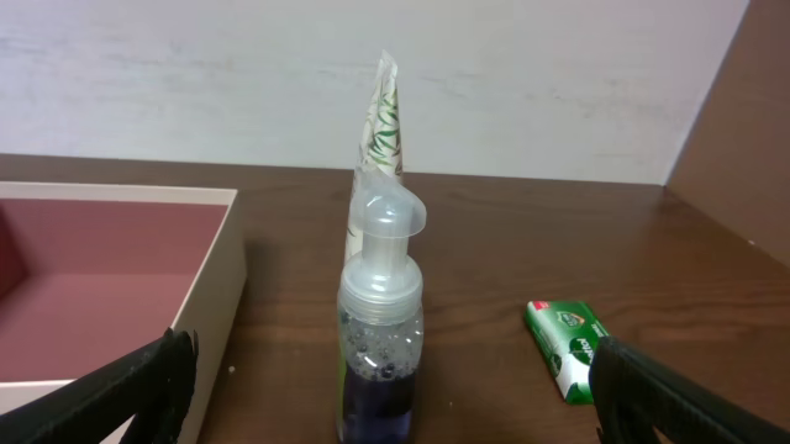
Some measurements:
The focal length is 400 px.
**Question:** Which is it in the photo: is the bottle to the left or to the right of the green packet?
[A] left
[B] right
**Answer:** [A] left

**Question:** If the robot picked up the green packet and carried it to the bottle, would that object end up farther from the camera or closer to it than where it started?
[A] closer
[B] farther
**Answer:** [A] closer

